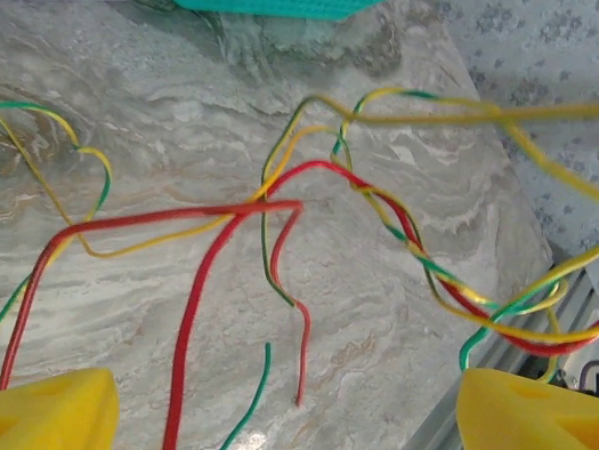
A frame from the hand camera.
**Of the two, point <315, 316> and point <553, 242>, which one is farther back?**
Point <553, 242>

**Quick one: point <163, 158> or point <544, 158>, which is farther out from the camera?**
Point <544, 158>

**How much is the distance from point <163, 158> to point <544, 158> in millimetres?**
~573 millimeters

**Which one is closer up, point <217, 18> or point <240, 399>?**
Point <240, 399>

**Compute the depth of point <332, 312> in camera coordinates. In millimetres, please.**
~329 millimeters

